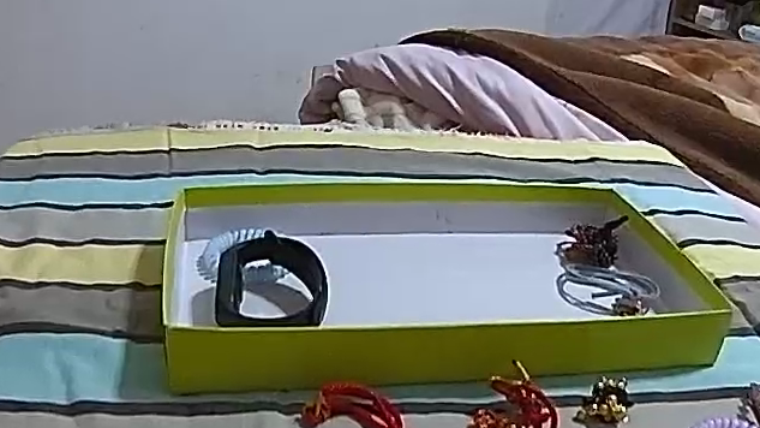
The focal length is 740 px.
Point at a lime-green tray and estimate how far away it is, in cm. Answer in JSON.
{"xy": [211, 358], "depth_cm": 30.4}
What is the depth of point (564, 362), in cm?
33.3
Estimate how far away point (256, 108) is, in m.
1.58
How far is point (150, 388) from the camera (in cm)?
31.1
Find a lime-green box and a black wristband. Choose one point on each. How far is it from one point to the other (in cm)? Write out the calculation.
Lime-green box: pixel (437, 272), depth ~ 41.3 cm
Black wristband: pixel (264, 250), depth ~ 37.9 cm
Difference across the image ~ 9.4 cm
Depth difference = 41.3 - 37.9 = 3.4 cm
Total distance = sqrt(difference across the image**2 + depth difference**2) = sqrt(9.4**2 + 3.4**2) = 10.0 cm
